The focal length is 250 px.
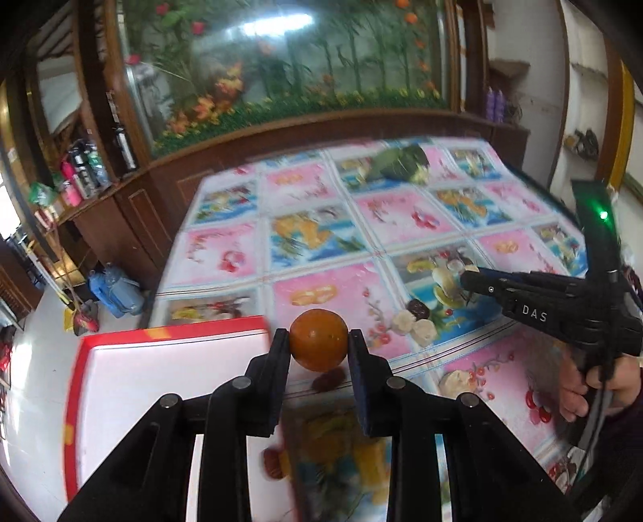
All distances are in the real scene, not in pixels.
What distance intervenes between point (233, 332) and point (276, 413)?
17.6cm

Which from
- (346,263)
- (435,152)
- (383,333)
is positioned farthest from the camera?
(435,152)

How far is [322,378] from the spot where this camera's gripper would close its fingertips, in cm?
9.9

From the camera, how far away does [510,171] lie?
1.551 feet

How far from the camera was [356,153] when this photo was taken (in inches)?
19.88

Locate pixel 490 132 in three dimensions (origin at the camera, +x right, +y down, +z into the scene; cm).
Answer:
(102.2, -82.7, 103.4)

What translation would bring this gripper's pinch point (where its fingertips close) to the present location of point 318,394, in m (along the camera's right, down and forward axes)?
(0.000, 0.074, 0.069)

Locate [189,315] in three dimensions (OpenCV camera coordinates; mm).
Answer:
(-158, 53, 270)

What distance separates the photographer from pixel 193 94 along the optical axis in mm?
886

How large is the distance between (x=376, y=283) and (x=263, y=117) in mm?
1167

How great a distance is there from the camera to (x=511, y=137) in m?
1.026

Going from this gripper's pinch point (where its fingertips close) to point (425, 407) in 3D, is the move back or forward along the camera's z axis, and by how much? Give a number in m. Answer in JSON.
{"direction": "back", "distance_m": 0.068}

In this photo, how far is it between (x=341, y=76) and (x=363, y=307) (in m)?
1.288

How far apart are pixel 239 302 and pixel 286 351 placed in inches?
7.59

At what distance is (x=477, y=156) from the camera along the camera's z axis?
0.491 metres

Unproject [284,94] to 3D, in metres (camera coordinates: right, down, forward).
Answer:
(-0.177, -0.905, 1.022)

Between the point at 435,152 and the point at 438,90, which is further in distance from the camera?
the point at 438,90

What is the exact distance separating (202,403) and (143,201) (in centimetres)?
145.2

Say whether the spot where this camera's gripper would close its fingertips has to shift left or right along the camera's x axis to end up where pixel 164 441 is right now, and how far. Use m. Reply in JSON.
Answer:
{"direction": "left", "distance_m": 0.041}

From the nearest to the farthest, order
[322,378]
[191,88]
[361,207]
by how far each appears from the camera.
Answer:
[322,378] → [361,207] → [191,88]

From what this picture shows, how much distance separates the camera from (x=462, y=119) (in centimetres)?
106.6

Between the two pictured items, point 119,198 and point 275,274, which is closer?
point 275,274

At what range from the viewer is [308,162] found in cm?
50.0

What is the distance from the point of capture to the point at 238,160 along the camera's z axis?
112.3 cm

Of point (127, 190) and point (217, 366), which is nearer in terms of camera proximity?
point (217, 366)

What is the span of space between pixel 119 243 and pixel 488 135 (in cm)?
229.7

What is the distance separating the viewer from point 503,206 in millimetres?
366
